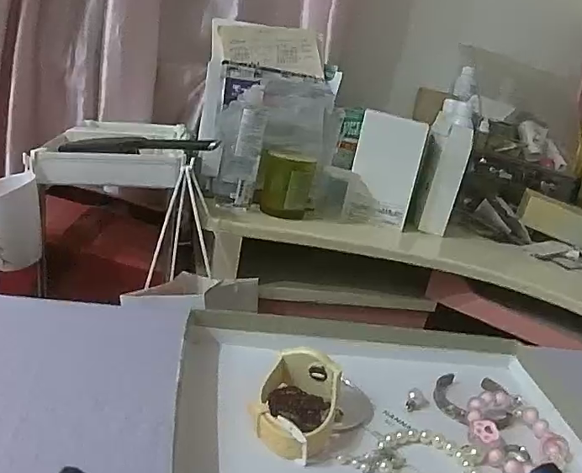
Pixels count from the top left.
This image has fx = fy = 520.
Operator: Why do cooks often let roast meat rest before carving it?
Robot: Resting helps the meat hold on to its juices when it's cut.
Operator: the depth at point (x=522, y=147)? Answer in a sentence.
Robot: The camera sees point (x=522, y=147) at a depth of 1.097 m.
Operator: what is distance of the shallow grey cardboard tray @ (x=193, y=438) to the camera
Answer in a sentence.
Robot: The shallow grey cardboard tray @ (x=193, y=438) has a depth from the camera of 0.288 m.
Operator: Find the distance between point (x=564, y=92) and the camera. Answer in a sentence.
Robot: The distance between the lens and point (x=564, y=92) is 1.174 m.
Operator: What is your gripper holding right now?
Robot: Nothing that can be seen
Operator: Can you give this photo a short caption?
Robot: A shallow box of jewellery and a yellow watch-like item sits in front of a cluttered desk by a pink curtain.
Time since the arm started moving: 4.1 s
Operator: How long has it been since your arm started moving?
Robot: 4.1 s
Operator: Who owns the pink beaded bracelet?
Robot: I can't tell from the photo
